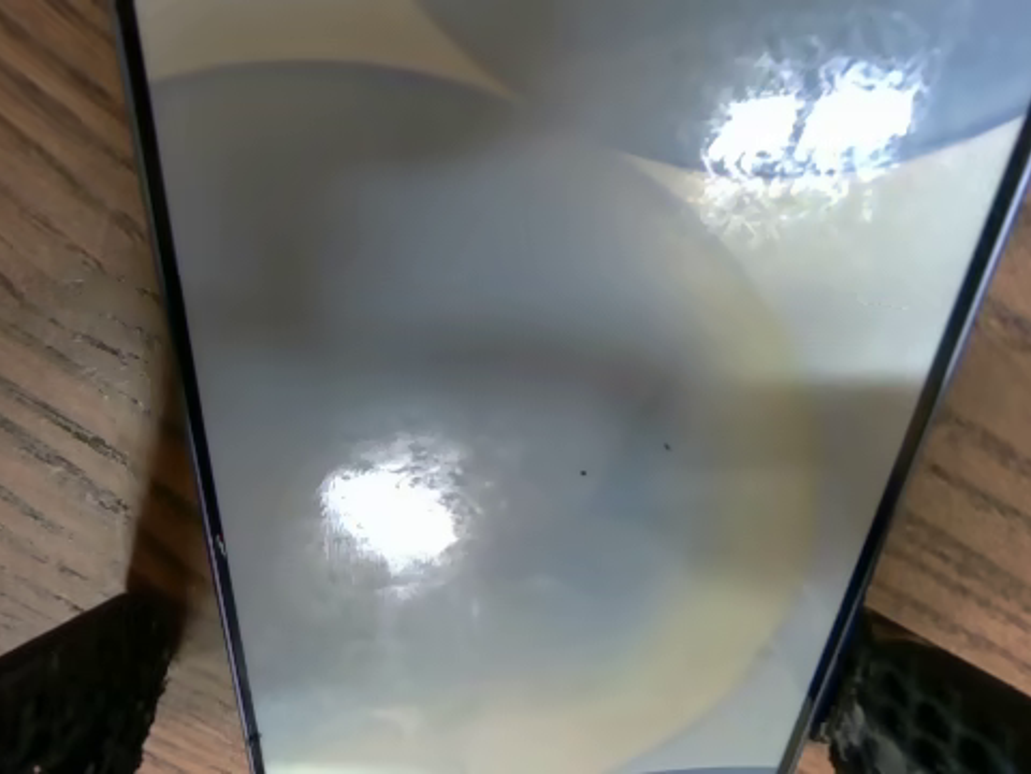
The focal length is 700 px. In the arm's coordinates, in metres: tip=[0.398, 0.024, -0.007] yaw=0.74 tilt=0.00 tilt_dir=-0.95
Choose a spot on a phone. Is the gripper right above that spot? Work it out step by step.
Phone: pixel (516, 431)
Where the gripper would land: (489, 634)
Error right in the picture ≈ 0.003 m
Error up in the picture ≈ 0.036 m
Picture right, in the arm's axes = (cos(yaw), sin(yaw)) = (cos(0.74), sin(0.74)) = (0.738, 0.674)
Picture up, in the arm's axes = (-sin(yaw), cos(yaw)) = (-0.674, 0.738)
Move = error right · picture right + error up · picture up = 0.003 · (0.738, 0.674) + 0.036 · (-0.674, 0.738) = (-0.022, 0.029) m
Goal = tip + move = (0.398, 0.024) + (-0.022, 0.029) = (0.376, 0.053) m
Distance to move = √((-0.022)² + 0.029²) = 0.036 m
Lined up (within 0.02 m)? 0.036 ≥ 0.02, so no
